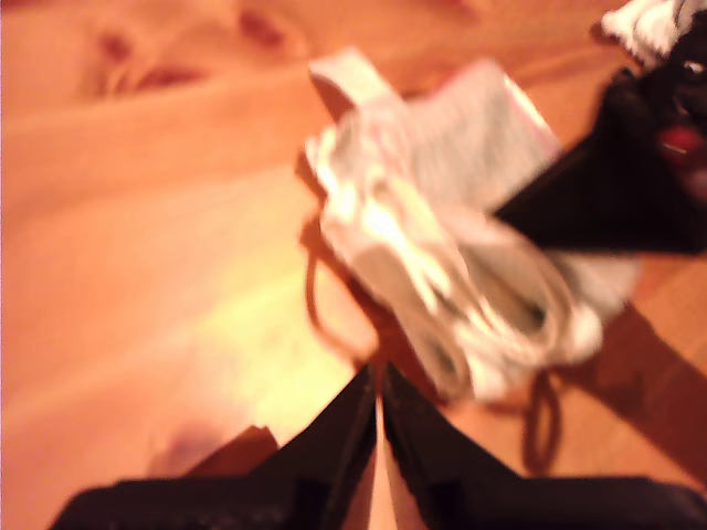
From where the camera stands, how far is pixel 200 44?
0.22 meters

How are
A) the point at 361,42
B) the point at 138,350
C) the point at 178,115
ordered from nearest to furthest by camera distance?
the point at 138,350 < the point at 178,115 < the point at 361,42

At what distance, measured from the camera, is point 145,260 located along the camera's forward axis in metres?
0.18

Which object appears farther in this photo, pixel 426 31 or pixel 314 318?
pixel 426 31

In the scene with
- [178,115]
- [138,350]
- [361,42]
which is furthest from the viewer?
[361,42]

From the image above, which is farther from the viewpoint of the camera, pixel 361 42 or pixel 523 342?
pixel 361 42

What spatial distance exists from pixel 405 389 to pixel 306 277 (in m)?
0.10

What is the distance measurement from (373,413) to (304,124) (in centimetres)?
15.9

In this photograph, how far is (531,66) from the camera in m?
0.32

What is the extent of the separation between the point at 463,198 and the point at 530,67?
0.434ft

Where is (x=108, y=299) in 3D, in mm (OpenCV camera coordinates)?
(-87, 9, 170)

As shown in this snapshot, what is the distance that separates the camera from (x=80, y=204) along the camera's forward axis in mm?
178

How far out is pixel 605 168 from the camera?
174 millimetres

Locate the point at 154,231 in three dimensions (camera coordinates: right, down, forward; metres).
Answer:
(-0.078, -0.016, 0.185)

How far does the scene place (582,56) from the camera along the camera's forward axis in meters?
0.35

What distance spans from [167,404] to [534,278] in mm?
141

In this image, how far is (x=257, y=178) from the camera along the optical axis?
8.30 inches

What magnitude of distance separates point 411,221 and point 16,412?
15.1 cm

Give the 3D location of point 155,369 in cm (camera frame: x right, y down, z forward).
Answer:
(-7.0, 3.2, 16.8)

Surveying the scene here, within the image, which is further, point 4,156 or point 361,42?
point 361,42

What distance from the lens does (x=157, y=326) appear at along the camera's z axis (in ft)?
0.57

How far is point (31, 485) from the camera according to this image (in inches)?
5.64
